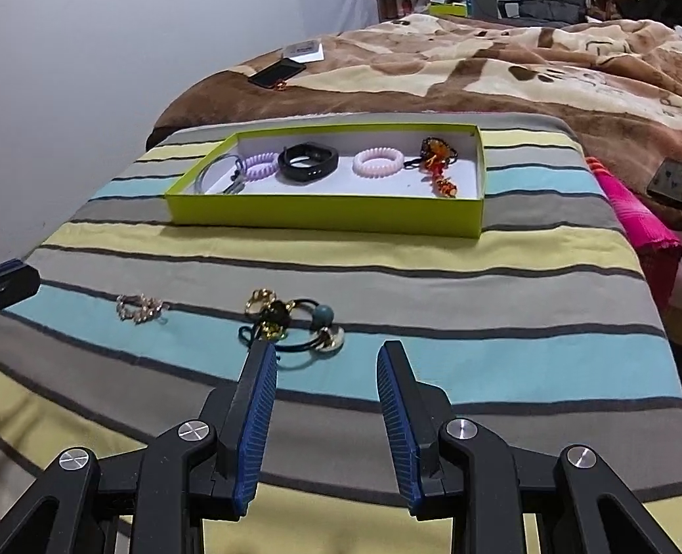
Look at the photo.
(1) How distant is the pink cloth located at <642, 232> from the lime-green tray located at <327, 214>? Give it in cm. Leave out the unit.
Solution: 37.2
(2) How distant is pixel <144, 46> from pixel <0, 80>? Give it in cm. Leave out the unit.
Solution: 63.6
(3) How distant is pixel <604, 185> from pixel <510, 222>? Give it in cm. Leave out the unit.
Solution: 24.3
